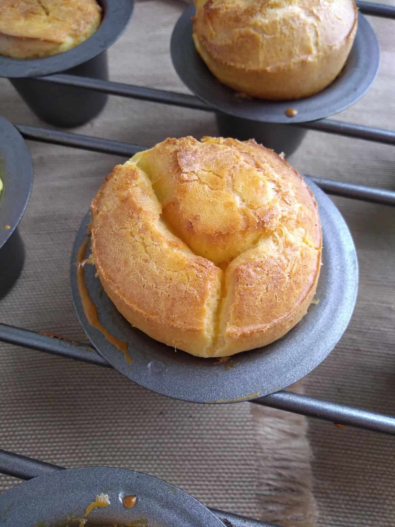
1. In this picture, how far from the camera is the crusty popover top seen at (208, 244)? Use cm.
22.6 centimeters
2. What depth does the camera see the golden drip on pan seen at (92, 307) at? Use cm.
24.3 centimeters
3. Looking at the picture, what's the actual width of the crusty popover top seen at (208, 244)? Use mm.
83 millimeters
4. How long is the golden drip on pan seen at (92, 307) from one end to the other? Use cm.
4.6 centimeters
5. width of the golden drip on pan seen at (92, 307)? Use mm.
4 millimeters
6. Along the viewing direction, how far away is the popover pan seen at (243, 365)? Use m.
0.228 meters
